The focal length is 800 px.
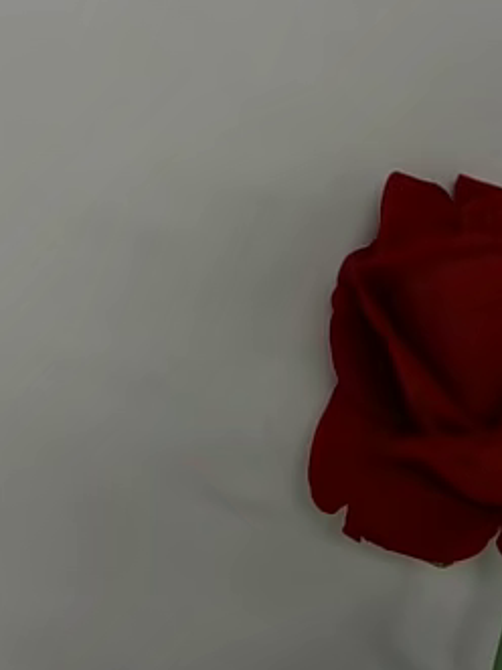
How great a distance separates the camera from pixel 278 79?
177 millimetres

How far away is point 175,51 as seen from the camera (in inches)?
6.82

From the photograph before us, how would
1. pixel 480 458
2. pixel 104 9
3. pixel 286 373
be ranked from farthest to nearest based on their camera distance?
pixel 286 373
pixel 104 9
pixel 480 458

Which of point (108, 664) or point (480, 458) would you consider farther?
point (108, 664)

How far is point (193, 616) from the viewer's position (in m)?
0.208

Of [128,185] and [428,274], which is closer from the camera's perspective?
[428,274]

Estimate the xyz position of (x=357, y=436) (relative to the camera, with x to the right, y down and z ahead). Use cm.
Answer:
(2.4, 2.2, 17.5)

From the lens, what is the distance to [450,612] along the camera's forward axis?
217 millimetres

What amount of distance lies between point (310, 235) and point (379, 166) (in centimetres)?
2.3

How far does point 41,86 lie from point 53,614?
0.128 meters

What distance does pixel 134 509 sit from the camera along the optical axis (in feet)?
0.650

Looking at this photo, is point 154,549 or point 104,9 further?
point 154,549

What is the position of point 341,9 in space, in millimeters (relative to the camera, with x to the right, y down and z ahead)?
(20, -72, 175)

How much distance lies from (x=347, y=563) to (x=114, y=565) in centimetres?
6.0

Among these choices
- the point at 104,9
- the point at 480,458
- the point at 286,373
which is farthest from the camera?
the point at 286,373

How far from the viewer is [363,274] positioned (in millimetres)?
157

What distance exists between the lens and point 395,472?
0.169 meters

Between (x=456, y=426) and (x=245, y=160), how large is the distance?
77 millimetres

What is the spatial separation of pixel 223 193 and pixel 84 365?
0.052 m

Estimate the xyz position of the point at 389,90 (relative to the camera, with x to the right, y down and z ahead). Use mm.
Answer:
(32, -56, 180)

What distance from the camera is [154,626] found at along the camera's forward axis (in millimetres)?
207

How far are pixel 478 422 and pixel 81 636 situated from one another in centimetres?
12.1

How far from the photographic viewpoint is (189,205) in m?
0.182
